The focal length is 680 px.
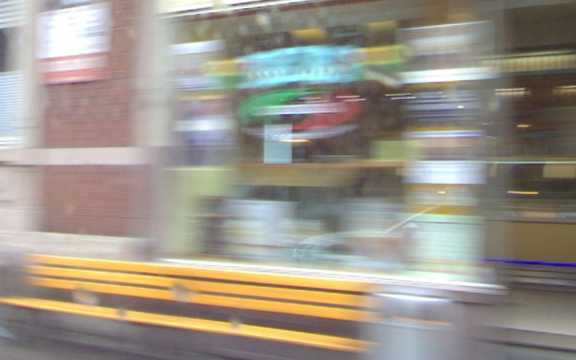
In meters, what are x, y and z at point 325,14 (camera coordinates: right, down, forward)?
(0.30, -1.34, 5.89)

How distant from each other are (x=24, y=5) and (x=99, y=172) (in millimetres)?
1832

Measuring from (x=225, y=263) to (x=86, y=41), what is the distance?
2323mm

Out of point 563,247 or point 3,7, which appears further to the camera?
point 563,247

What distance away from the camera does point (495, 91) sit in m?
5.40

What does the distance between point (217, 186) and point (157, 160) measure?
2.34 ft

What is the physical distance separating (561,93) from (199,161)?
19.5 feet

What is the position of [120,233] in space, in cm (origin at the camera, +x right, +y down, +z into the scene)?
(-148, 46, 588)

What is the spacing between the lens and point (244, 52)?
6.68m

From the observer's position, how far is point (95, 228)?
5951 millimetres

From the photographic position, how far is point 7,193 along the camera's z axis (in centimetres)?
631

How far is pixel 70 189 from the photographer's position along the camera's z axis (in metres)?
6.07

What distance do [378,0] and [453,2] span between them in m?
0.53

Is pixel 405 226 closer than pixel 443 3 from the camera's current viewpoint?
No

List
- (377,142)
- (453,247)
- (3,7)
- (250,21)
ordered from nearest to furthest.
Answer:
(453,247)
(250,21)
(3,7)
(377,142)

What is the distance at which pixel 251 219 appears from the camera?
6.08 metres

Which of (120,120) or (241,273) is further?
(120,120)

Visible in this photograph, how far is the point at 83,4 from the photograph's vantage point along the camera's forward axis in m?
6.03

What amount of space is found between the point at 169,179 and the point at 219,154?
1.62 feet

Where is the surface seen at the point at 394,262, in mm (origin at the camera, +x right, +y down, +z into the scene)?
(810, 623, 5733)

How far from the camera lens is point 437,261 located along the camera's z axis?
5.20m

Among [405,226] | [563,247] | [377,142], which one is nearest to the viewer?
[405,226]

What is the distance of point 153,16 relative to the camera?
5833 millimetres
